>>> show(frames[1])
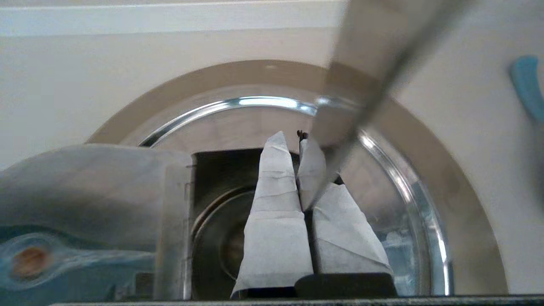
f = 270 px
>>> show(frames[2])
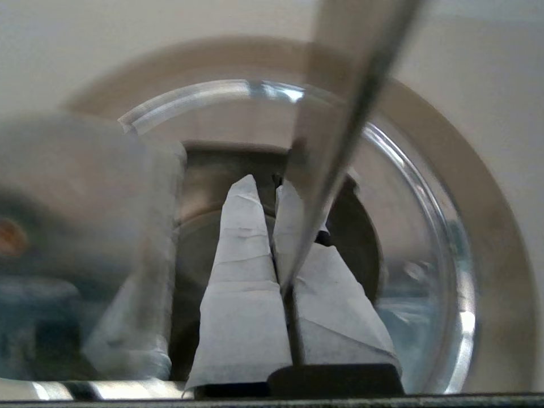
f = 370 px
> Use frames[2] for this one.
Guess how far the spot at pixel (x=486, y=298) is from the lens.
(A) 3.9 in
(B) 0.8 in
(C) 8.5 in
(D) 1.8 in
(C) 8.5 in
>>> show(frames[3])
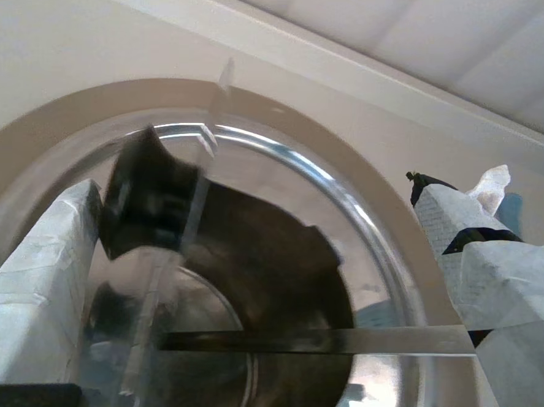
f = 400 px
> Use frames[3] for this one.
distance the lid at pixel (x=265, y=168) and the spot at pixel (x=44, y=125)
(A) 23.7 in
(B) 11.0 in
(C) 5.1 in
(C) 5.1 in
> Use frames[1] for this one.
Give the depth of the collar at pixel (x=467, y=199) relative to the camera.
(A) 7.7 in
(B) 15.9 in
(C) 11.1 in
(A) 7.7 in
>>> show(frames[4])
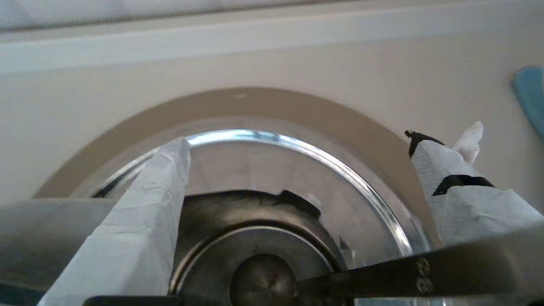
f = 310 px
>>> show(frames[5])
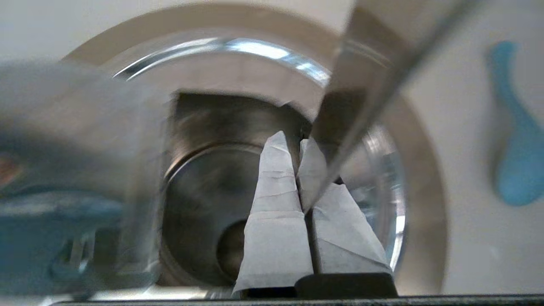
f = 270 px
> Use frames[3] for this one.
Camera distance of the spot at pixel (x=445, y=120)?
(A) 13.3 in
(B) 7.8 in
(A) 13.3 in
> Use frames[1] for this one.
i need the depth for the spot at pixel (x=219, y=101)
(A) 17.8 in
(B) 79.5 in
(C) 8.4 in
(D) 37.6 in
(C) 8.4 in
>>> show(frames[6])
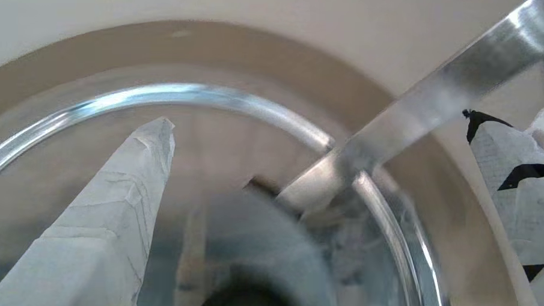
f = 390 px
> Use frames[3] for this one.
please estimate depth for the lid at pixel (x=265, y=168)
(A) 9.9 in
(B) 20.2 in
(A) 9.9 in
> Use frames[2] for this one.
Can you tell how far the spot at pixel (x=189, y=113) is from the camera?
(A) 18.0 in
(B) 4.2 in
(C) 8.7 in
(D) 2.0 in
(C) 8.7 in
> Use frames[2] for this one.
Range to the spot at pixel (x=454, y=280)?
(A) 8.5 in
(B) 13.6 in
(A) 8.5 in
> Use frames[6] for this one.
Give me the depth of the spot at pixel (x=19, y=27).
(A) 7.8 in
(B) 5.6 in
(A) 7.8 in
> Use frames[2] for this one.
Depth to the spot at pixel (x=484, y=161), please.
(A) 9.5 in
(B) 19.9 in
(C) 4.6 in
(A) 9.5 in
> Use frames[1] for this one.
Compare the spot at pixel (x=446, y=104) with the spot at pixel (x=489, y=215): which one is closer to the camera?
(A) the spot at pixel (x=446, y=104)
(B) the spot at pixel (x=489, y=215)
(B) the spot at pixel (x=489, y=215)
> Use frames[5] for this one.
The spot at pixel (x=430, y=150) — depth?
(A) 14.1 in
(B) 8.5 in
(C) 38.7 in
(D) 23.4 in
(B) 8.5 in
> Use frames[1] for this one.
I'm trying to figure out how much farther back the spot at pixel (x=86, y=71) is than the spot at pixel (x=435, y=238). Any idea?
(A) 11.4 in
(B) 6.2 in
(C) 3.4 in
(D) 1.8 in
(D) 1.8 in
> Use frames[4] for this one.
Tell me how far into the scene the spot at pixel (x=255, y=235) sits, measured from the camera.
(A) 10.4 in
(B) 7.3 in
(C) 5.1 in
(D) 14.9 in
(B) 7.3 in
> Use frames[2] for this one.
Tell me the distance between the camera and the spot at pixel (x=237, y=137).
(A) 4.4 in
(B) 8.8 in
(B) 8.8 in
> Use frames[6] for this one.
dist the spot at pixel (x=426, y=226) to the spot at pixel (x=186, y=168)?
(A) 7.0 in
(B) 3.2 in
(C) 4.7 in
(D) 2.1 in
(C) 4.7 in
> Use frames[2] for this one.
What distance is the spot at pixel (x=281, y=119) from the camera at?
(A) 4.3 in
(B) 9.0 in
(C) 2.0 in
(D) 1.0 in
(B) 9.0 in
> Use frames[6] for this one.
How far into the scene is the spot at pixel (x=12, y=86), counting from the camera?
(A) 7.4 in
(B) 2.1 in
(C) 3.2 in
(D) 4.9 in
(A) 7.4 in
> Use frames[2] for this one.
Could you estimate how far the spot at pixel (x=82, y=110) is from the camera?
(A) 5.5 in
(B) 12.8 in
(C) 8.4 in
(C) 8.4 in
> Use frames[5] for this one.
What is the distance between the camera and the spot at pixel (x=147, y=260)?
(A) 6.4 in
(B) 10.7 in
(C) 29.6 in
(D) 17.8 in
(A) 6.4 in
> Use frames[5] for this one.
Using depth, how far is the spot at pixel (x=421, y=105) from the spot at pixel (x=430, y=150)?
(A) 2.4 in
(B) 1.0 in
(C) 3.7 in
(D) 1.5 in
(D) 1.5 in
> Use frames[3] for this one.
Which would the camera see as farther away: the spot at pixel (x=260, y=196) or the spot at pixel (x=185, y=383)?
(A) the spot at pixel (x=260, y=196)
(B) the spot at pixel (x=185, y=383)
(A) the spot at pixel (x=260, y=196)
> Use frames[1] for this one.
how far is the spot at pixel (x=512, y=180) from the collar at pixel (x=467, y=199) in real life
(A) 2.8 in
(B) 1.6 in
(B) 1.6 in
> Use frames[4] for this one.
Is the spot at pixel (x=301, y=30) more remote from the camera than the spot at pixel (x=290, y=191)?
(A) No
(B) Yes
(B) Yes
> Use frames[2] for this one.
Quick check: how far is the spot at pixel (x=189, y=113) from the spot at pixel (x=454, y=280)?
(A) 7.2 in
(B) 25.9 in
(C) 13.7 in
(A) 7.2 in
